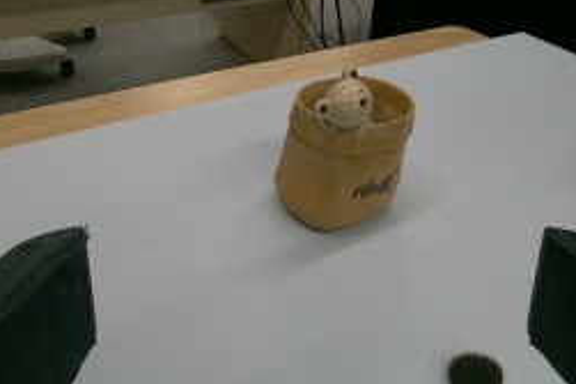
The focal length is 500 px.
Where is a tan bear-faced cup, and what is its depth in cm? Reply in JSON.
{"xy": [338, 169], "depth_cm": 30.0}
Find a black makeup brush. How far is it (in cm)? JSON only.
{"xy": [473, 369], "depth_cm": 24.0}
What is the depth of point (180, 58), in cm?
201.8
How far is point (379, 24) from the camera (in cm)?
158.4
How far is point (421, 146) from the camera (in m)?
0.423
